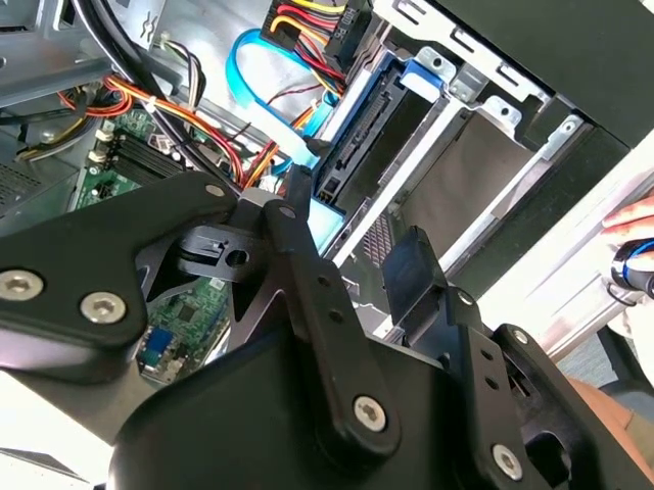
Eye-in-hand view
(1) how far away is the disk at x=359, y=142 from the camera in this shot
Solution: Around 18.4 centimeters.
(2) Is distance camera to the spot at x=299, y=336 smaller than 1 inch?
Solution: No.
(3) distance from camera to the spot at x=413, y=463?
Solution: Around 6.6 centimeters.
